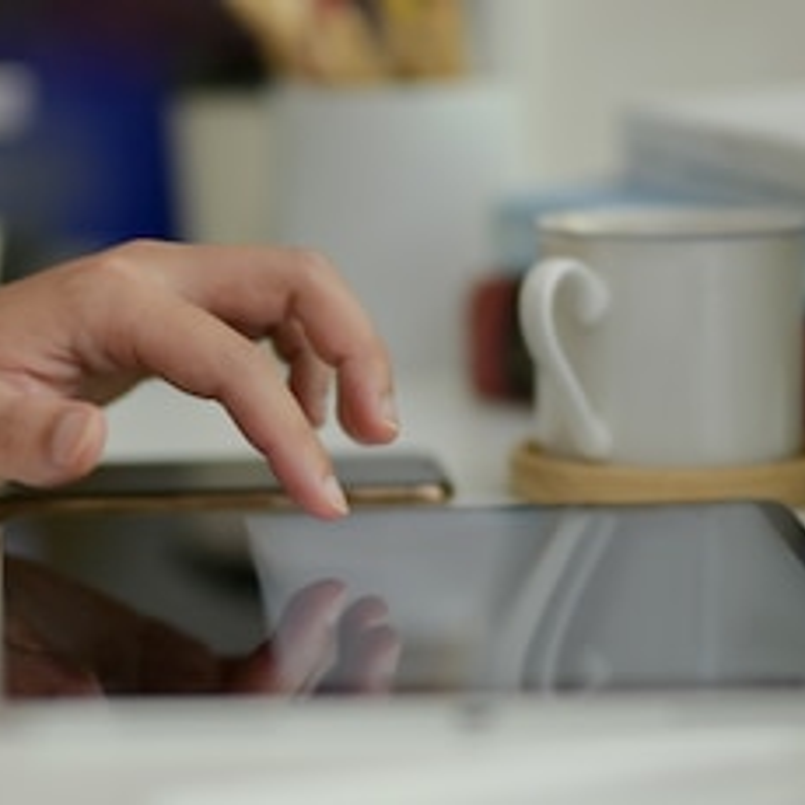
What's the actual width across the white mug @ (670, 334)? 0.3 feet.
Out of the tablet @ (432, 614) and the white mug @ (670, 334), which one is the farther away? The white mug.
